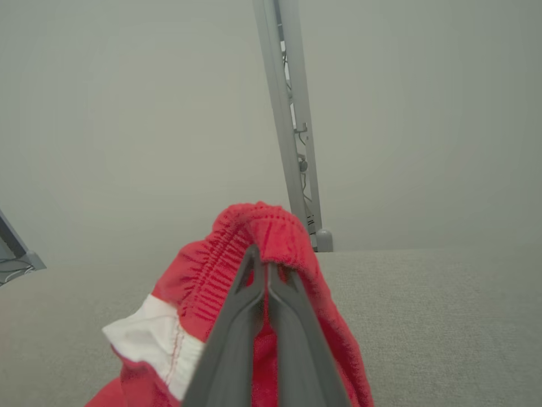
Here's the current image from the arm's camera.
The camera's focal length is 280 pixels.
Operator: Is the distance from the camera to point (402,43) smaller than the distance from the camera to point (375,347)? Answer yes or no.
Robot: No.
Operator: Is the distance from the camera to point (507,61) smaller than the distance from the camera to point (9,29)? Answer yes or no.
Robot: Yes.
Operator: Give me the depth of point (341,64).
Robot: Approximately 51.5 centimeters.
